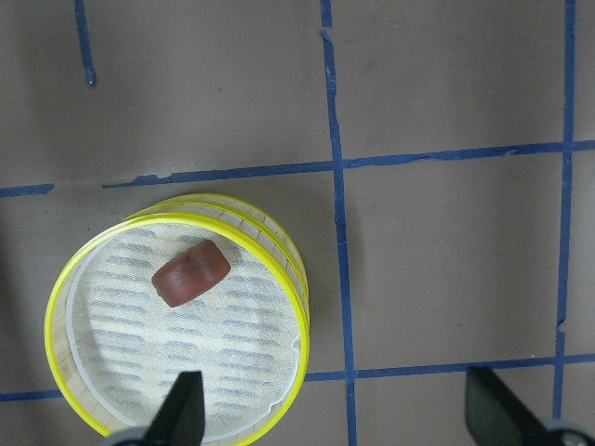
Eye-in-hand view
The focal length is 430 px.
Measured in 3D, the distance from the spot at pixel column 88, row 64 to the spot at pixel column 134, row 32 is two inches.
The range from the camera to the spot at pixel column 286, row 145 is eighteen inches.
The camera is separated from the spot at pixel column 88, row 64 by seventeen inches.
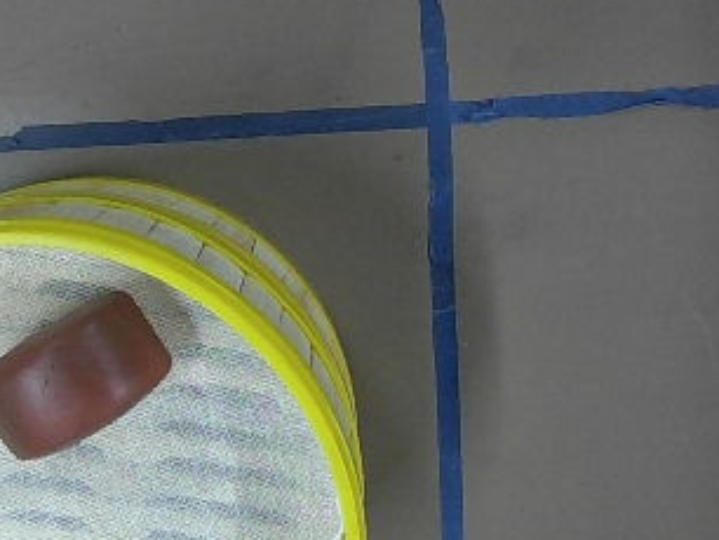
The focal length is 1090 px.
Measured in 3D, the distance from the spot at pixel column 339, row 456 to the spot at pixel column 95, row 313 is four inches.
The range from the camera to the spot at pixel column 290, row 376 is fourteen inches.
The camera is separated from the spot at pixel column 710, row 348 by nineteen inches.
